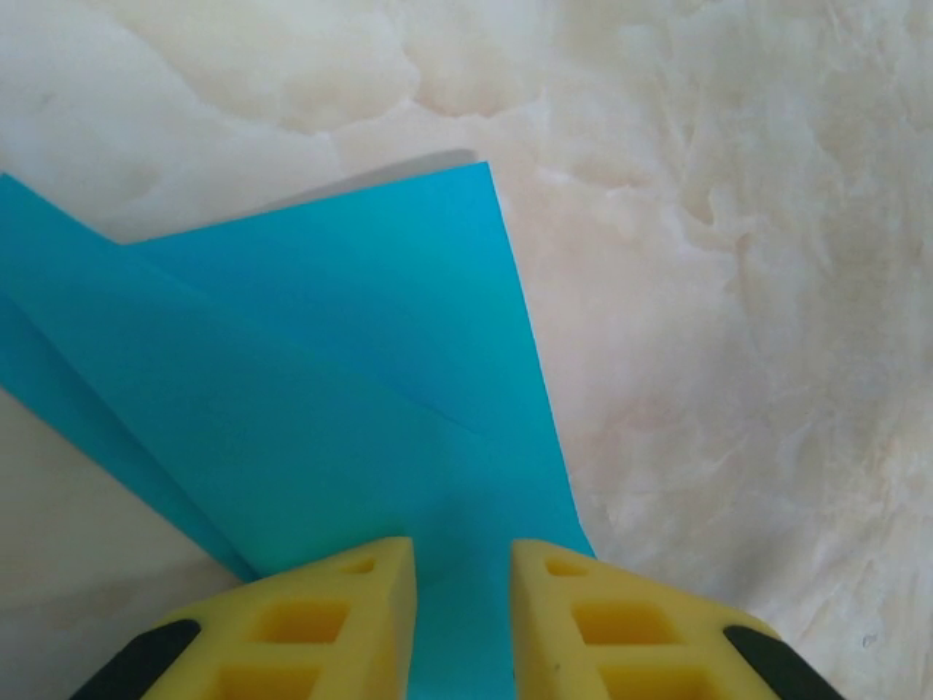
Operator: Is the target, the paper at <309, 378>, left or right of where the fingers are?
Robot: left
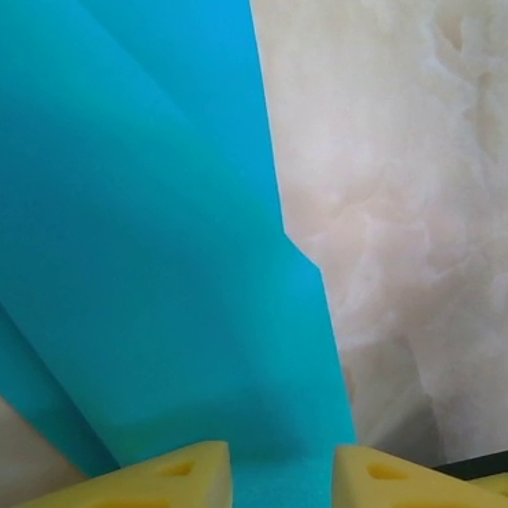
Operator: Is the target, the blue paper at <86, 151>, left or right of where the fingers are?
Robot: left
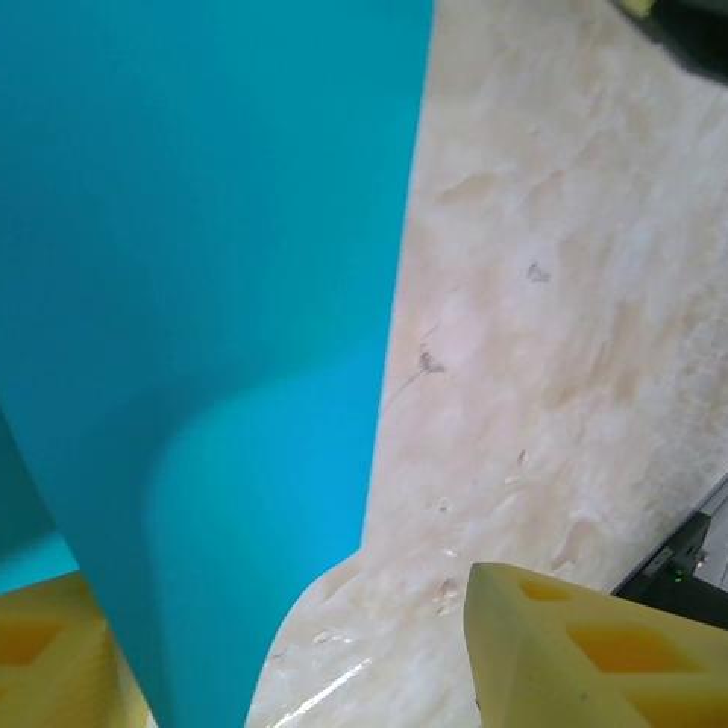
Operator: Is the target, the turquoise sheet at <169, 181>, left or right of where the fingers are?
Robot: left
